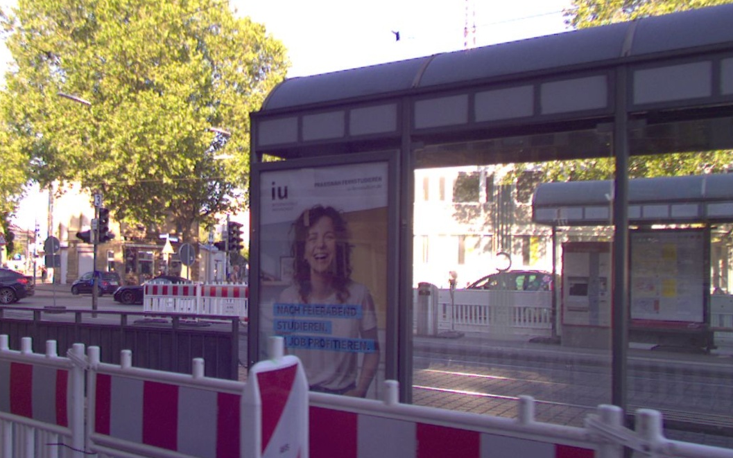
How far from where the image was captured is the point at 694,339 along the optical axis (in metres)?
13.5

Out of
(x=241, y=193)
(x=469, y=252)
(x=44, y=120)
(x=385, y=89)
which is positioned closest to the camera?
(x=469, y=252)

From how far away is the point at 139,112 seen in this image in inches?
1481

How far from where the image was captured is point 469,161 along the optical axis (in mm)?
6503

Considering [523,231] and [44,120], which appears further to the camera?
[44,120]

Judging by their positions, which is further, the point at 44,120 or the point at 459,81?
the point at 44,120

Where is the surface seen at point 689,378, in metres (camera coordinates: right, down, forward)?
(4.68, 2.15, 11.01)

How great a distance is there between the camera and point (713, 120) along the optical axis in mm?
5664

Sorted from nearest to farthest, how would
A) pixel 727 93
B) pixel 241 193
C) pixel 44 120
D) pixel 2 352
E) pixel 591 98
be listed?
pixel 727 93 → pixel 591 98 → pixel 2 352 → pixel 44 120 → pixel 241 193

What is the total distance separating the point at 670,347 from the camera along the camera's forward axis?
44.8 ft

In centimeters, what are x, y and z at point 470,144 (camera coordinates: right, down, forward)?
(88, -72, 629)

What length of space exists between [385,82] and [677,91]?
1.91 m

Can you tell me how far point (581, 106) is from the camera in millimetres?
4494

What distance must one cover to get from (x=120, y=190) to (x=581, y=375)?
1525 inches

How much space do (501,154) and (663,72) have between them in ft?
7.09

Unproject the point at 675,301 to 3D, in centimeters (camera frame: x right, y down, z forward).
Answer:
(553, 131, 1361)

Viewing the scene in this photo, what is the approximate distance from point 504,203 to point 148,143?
3650 cm

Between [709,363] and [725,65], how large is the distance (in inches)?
349

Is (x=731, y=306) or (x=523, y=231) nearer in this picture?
(x=523, y=231)

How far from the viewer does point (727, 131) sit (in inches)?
222

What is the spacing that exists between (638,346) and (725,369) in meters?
8.10

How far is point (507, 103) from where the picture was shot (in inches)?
185

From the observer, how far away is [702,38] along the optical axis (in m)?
4.25
